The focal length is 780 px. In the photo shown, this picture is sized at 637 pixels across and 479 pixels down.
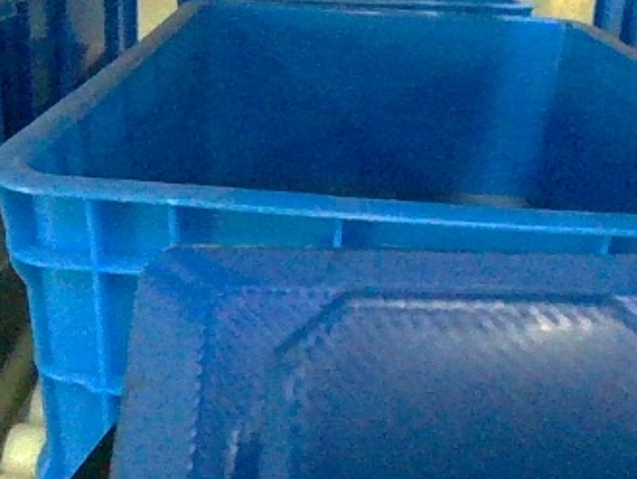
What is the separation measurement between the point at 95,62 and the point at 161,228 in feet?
2.298

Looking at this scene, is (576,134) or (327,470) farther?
(576,134)

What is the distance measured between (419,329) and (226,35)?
22.77 inches

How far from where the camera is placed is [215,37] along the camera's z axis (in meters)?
0.621

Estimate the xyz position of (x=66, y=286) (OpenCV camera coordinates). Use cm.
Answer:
(-8.3, 1.6, 25.8)

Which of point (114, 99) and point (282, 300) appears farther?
point (114, 99)

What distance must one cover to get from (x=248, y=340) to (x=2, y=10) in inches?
22.20

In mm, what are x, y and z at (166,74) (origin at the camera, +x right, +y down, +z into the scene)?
(-94, -102, 477)

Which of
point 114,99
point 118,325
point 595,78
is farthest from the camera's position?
point 595,78

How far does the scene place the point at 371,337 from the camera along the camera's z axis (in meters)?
0.077

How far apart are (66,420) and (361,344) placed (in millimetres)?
238

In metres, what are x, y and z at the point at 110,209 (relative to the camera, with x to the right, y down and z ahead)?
(-0.064, -0.009, 0.241)

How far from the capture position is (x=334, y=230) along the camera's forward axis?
0.785 ft

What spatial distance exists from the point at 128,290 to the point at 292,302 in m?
0.187

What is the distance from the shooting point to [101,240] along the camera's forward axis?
9.68 inches

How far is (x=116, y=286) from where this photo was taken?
256mm

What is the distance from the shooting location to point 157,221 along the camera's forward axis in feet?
0.799

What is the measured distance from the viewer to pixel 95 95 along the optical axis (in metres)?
0.337

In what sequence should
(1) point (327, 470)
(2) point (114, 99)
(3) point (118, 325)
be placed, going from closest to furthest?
(1) point (327, 470) < (3) point (118, 325) < (2) point (114, 99)

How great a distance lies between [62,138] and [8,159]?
0.120 feet

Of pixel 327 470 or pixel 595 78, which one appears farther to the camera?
pixel 595 78

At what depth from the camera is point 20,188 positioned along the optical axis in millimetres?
235

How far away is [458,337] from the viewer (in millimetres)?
78
